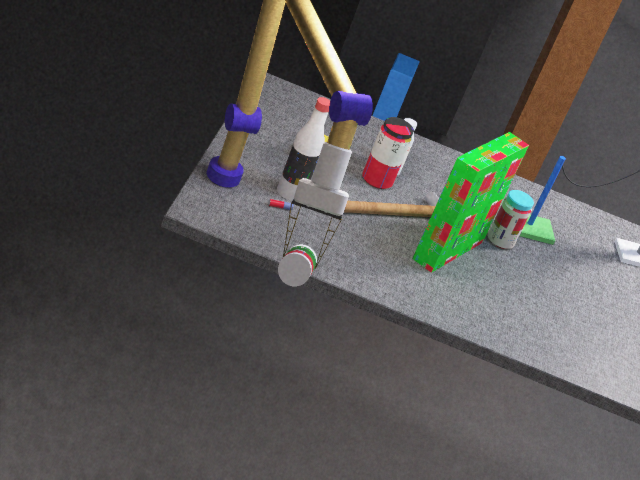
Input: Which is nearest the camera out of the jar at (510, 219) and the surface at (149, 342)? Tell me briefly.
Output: the jar at (510, 219)
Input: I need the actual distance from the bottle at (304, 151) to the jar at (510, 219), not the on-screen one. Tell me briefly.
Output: roughly 0.48 m
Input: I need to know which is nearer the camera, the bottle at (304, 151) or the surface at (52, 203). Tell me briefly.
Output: The bottle at (304, 151) sits closer.
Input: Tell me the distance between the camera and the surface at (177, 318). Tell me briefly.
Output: Its depth is about 4.00 m.
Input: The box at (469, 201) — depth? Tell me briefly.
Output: It's about 2.97 m away.
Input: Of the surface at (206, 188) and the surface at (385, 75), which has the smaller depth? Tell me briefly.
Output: That's the surface at (206, 188).
